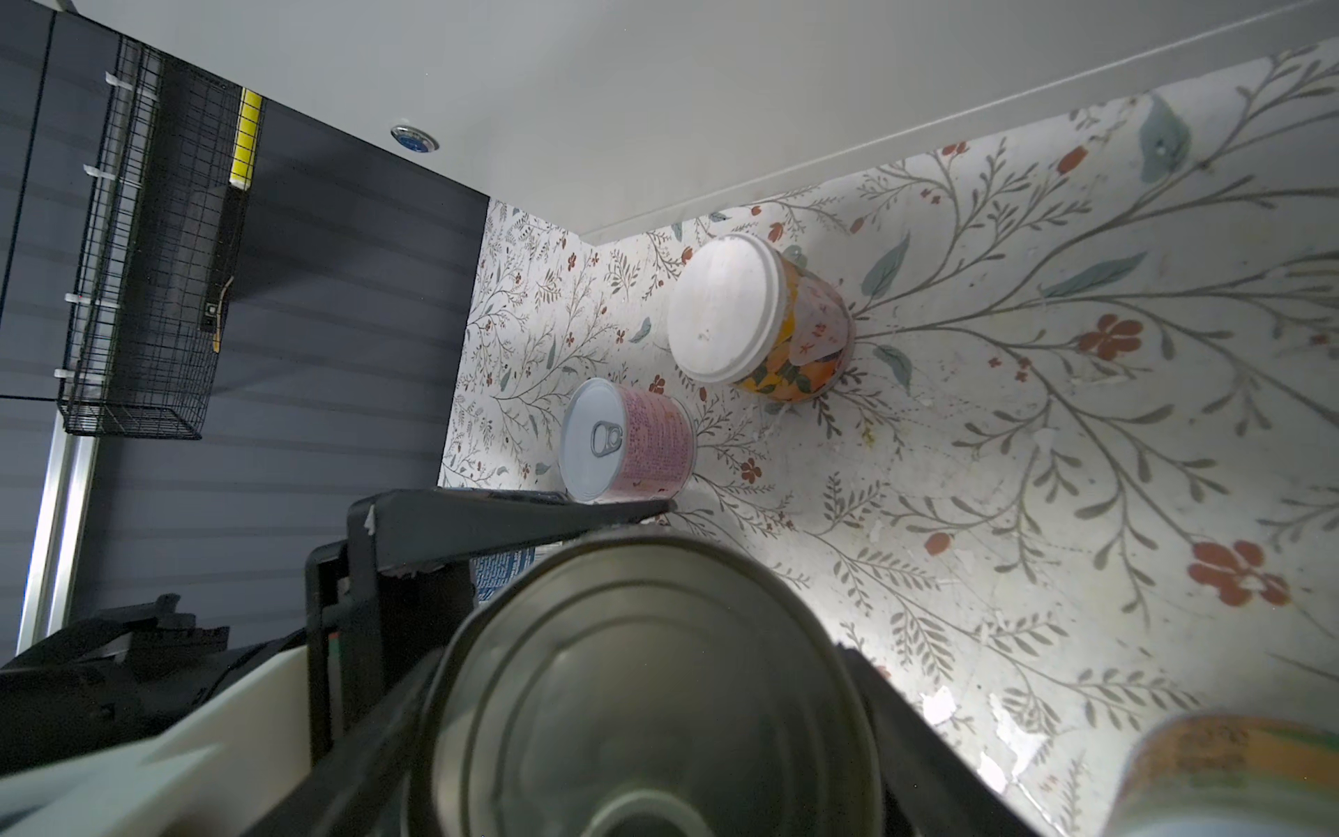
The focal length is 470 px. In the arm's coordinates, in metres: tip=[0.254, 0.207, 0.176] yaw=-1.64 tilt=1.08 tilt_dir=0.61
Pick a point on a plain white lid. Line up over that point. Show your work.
Plain white lid: at (727, 312)
Going straight down, the gripper lands at: (640, 675)
Gap right in the picture ≈ -0.039 m, ignoring height (the point only appears right of the landing spot because of the viewpoint)
Gap up in the picture ≈ 0.120 m
Picture right, in the arm's axes = (cos(yaw), sin(yaw)) = (cos(-1.64), sin(-1.64)) = (-0.069, -0.998)
Picture up, in the arm's axes = (-sin(yaw), cos(yaw)) = (0.998, -0.069)
Move = gap right × picture right + gap up × picture up = -0.039 × (-0.069, -0.998) + 0.120 × (0.998, -0.069) = (0.122, 0.031) m
Target = tip + move = (0.254, 0.207) + (0.122, 0.031) = (0.376, 0.238) m
Length of the move = √(0.122² + 0.031²) = 0.126 m
Lined up before moving (within 0.02 m)? 0.126 ≥ 0.02, so no
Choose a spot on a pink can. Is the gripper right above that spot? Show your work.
Pink can: at (630, 443)
Going straight down, the gripper lands at: (640, 675)
Gap right in the picture ≈ -0.132 m
Gap up in the picture ≈ 0.081 m
Picture right, in the arm's axes = (cos(yaw), sin(yaw)) = (cos(-1.64), sin(-1.64)) = (-0.069, -0.998)
Picture up, in the arm's axes = (-sin(yaw), cos(yaw)) = (0.998, -0.069)
Move = gap right × picture right + gap up × picture up = -0.132 × (-0.069, -0.998) + 0.081 × (0.998, -0.069) = (0.090, 0.126) m
Target = tip + move = (0.254, 0.207) + (0.090, 0.126) = (0.344, 0.333) m
Length of the move = √(0.090² + 0.126²) = 0.155 m
Lined up (within 0.02 m)? 0.155 ≥ 0.02, so no
